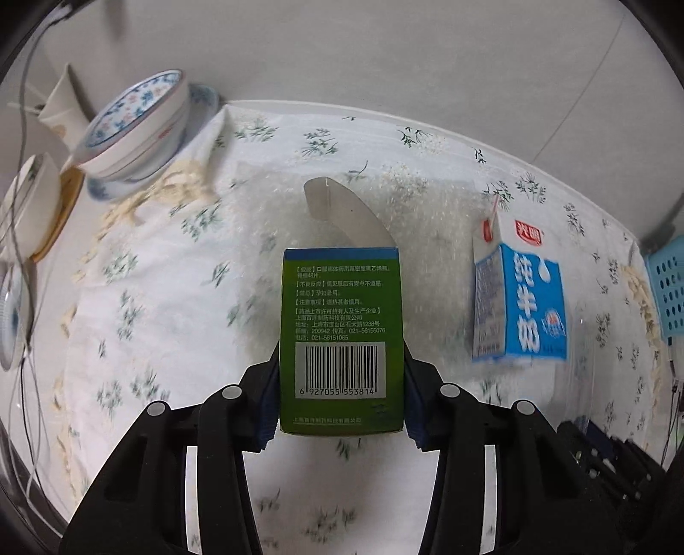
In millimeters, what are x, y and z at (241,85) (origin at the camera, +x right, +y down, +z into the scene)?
(-120, -239, 239)

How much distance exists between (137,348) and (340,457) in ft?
0.613

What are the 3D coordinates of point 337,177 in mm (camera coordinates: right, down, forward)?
(-2, -93, 223)

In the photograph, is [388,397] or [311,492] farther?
[311,492]

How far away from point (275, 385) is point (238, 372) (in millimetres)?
102

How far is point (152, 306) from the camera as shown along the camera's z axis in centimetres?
18.3

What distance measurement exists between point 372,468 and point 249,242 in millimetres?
197

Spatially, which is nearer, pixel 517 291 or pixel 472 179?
pixel 517 291

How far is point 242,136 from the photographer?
243 millimetres

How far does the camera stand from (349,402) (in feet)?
0.285

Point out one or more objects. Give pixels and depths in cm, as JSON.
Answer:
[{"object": "stacked bowls", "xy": [137, 128], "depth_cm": 14.7}, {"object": "green box", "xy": [340, 342], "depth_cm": 9.3}]

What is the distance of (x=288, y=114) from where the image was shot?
24.8 cm

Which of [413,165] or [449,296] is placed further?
[413,165]

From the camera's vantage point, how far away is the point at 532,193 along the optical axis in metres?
0.230

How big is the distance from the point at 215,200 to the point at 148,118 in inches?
4.21

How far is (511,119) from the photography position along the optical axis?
0.656 feet

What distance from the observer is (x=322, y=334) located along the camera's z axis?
0.309 feet

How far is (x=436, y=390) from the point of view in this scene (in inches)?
3.07
